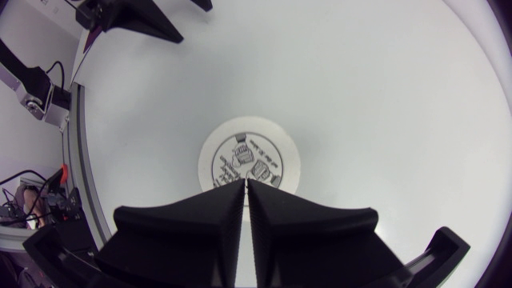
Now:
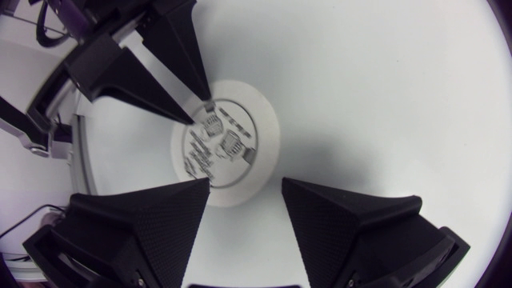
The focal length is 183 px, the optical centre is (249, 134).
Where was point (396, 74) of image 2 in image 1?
[380, 98]
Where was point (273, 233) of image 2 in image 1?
hidden
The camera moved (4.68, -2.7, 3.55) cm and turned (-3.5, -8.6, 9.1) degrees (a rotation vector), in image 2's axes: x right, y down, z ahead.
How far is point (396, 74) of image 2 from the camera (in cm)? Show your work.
Same point in image 1: (380, 98)
Lens distortion: too large to triangulate
Depth ≈ 9.3 cm
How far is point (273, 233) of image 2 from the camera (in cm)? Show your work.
Same point in image 1: hidden, so can't triangulate
Depth ≈ 11.8 cm
